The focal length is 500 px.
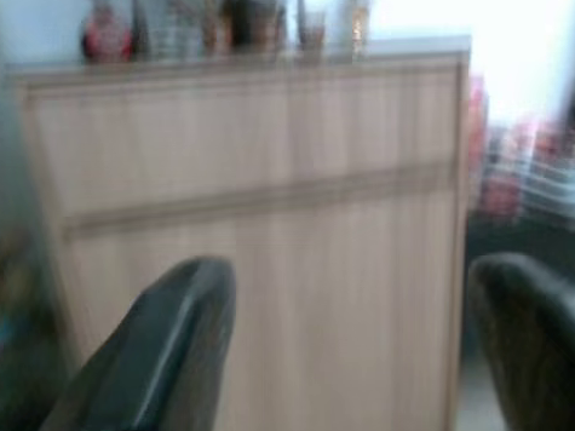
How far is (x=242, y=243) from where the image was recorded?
26.35 inches

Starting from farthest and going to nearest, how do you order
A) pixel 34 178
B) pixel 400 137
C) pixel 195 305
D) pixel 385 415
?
pixel 385 415, pixel 400 137, pixel 34 178, pixel 195 305

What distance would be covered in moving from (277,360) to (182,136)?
37.3cm

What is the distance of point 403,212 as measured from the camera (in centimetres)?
73.5

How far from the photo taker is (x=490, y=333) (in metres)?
0.092

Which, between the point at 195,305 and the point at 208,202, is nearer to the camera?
the point at 195,305

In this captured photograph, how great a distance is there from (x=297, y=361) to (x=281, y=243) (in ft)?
0.687

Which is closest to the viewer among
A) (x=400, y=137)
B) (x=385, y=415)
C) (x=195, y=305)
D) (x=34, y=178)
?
(x=195, y=305)

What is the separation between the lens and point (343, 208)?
2.292 ft

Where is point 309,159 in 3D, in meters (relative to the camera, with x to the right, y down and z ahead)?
(0.029, -0.074, 0.654)

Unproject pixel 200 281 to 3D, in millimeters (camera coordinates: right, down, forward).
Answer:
(-14, 11, 82)

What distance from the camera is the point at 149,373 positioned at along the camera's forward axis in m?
0.062

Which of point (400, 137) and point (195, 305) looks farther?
point (400, 137)

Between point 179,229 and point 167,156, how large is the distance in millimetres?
95

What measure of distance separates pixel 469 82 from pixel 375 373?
491mm

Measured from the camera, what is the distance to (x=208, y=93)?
58.6 cm

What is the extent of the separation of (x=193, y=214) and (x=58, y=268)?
0.171 metres

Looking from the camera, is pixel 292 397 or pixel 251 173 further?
pixel 292 397

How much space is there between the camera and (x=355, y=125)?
65.7 cm

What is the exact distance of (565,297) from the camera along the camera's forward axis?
7.2 cm

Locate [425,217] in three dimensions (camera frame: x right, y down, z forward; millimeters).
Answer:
(212, 2, 750)

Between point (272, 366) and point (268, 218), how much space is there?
9.75 inches

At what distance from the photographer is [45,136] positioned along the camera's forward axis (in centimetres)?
55.1
